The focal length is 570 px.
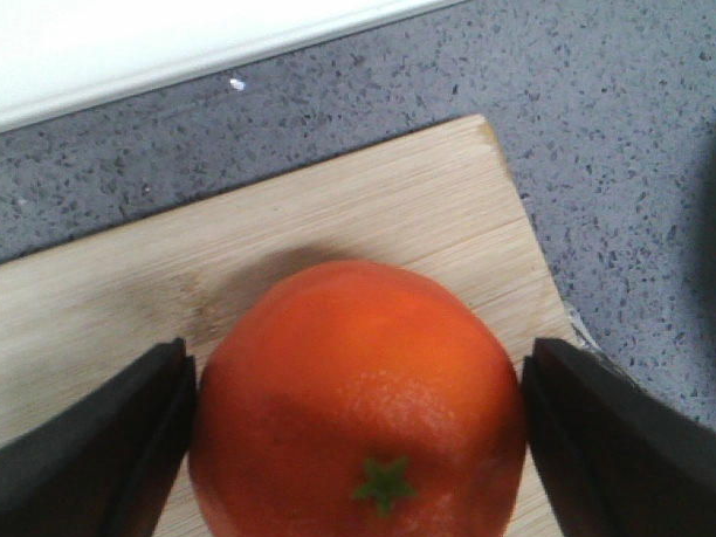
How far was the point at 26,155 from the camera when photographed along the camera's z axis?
15.5 cm

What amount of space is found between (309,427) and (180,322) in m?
0.068

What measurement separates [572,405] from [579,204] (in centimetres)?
11.5

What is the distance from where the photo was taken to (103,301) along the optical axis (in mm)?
143

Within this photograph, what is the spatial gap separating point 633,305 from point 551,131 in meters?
0.064

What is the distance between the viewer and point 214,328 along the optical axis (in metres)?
0.148

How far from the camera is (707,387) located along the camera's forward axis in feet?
0.638

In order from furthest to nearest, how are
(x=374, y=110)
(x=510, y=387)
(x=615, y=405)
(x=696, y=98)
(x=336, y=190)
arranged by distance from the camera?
(x=696, y=98), (x=374, y=110), (x=336, y=190), (x=510, y=387), (x=615, y=405)

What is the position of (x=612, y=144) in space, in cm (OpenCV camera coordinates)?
(8.8, -4.3, 19.8)

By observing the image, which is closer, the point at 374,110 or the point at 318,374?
the point at 318,374

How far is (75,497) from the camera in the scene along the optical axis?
72mm

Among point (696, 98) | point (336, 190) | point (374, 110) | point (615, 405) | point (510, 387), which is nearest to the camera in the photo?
point (615, 405)

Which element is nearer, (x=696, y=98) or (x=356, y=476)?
(x=356, y=476)

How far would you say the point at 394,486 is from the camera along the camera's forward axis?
8.8cm

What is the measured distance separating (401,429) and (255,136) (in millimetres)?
109

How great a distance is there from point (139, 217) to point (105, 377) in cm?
4.4

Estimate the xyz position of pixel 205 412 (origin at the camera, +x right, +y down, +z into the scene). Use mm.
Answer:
(-28, 26, 105)

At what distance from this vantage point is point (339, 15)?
16.8 cm

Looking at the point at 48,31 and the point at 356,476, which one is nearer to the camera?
the point at 356,476

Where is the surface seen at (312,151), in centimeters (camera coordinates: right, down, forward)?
(-1.4, -3.5, 17.3)

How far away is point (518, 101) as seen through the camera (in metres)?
0.192

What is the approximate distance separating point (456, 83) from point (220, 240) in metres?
0.095

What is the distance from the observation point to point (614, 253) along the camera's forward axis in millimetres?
193
